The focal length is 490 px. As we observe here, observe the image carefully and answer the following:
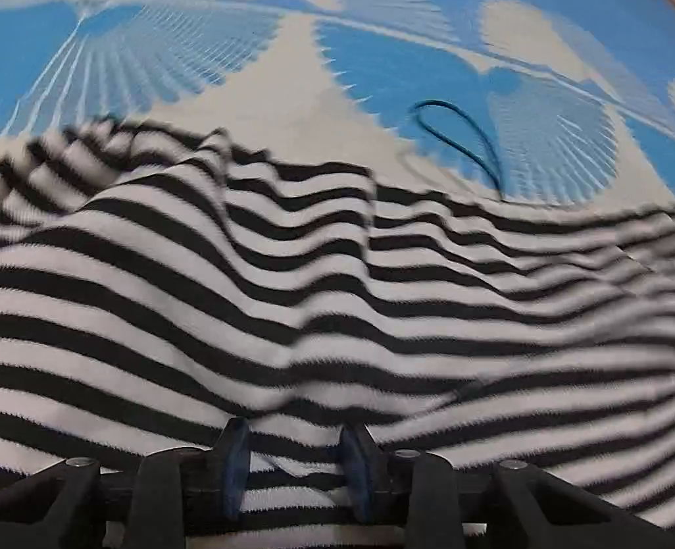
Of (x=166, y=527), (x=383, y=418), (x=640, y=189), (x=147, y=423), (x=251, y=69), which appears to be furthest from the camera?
(x=640, y=189)

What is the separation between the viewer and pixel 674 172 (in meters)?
0.34

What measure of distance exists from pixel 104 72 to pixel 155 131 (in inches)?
2.74

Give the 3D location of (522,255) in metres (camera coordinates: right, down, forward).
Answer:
(0.088, -0.010, 0.221)

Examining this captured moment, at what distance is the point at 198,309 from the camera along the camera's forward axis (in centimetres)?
15.9

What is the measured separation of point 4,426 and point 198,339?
0.230 feet

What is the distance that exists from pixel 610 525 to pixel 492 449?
3.84 inches

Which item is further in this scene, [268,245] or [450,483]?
[268,245]

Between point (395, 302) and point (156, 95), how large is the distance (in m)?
0.16

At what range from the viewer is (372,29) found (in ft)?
1.02

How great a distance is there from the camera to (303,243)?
19.1 cm

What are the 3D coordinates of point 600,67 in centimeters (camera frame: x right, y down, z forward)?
(26.7, -21.2, 41.2)

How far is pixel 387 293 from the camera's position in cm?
18.7

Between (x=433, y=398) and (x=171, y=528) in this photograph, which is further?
(x=433, y=398)

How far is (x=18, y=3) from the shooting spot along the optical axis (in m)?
0.26

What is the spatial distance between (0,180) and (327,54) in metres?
0.20

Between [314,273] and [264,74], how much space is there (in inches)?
5.28

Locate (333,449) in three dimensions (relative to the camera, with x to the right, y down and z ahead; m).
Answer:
(-0.001, 0.056, 0.151)

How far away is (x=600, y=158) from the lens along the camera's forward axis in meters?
0.31

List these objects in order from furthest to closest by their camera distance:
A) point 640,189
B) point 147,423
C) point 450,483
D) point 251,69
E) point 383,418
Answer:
point 640,189
point 251,69
point 383,418
point 147,423
point 450,483

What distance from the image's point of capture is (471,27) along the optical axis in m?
0.36

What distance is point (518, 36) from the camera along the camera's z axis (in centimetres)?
38.1

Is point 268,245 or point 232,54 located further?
point 232,54
